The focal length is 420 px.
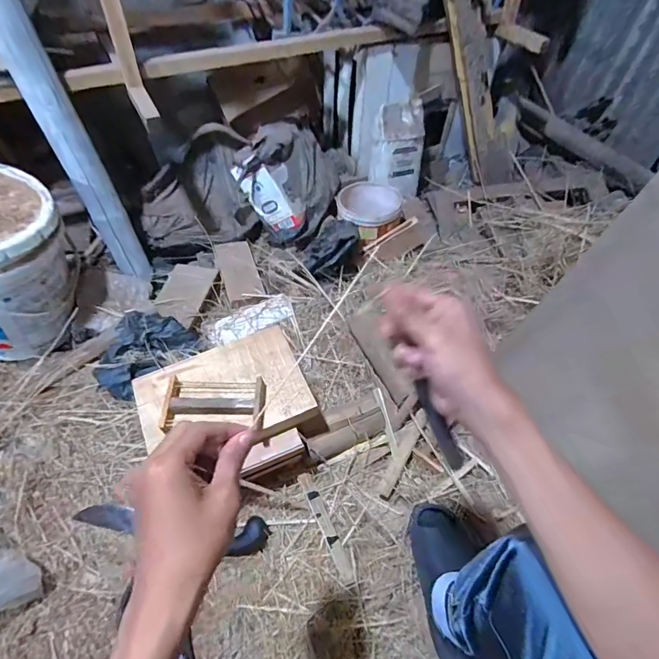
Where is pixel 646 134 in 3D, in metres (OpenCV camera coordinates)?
(0.999, -0.610, 1.356)

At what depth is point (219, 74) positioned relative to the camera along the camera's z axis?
1310 mm

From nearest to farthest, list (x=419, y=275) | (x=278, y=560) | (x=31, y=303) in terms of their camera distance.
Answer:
(x=278, y=560) → (x=31, y=303) → (x=419, y=275)

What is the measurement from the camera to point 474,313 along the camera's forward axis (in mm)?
992

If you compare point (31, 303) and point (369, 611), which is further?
point (31, 303)

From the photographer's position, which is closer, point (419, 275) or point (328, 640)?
point (328, 640)

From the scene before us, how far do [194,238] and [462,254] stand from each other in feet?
2.456

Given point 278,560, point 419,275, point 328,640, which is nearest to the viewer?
point 328,640

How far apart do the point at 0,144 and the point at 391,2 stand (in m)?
1.065

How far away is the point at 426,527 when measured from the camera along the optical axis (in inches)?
29.61

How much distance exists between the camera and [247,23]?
1351mm

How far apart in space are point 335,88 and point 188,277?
2.470 feet

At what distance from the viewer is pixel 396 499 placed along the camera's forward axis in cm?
78.7

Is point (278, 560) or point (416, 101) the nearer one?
point (278, 560)

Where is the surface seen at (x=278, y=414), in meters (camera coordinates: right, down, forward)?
(-0.088, 0.148, 0.718)

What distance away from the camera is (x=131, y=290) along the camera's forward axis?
1.057m

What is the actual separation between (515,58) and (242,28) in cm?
94.7

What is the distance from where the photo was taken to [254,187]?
119.9cm

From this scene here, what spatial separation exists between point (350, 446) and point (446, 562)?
0.268 metres

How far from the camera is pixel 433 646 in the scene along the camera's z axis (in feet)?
2.215

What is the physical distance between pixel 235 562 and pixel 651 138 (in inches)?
65.65

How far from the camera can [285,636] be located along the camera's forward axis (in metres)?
0.635

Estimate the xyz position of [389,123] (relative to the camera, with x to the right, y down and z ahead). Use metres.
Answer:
(0.174, -0.588, 1.245)
